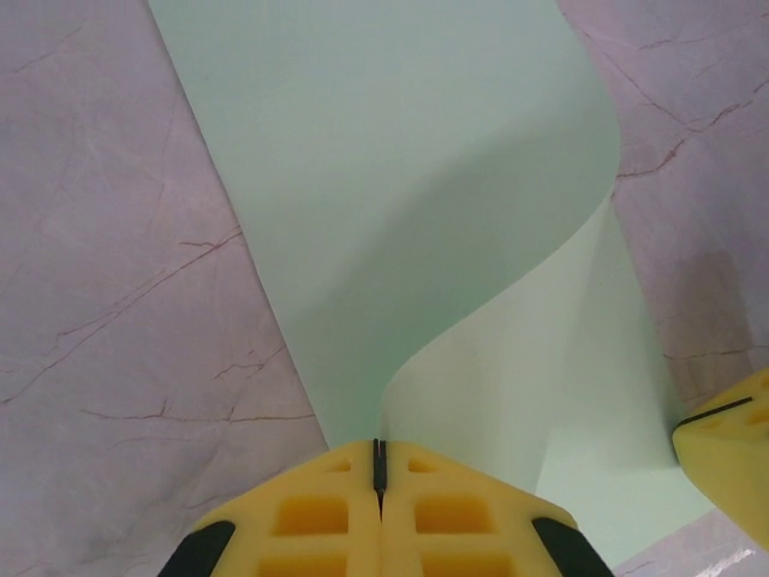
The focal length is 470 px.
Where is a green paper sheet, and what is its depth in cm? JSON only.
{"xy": [415, 155], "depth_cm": 11.7}
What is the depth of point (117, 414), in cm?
10.3
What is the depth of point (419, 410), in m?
0.12
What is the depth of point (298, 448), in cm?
11.1
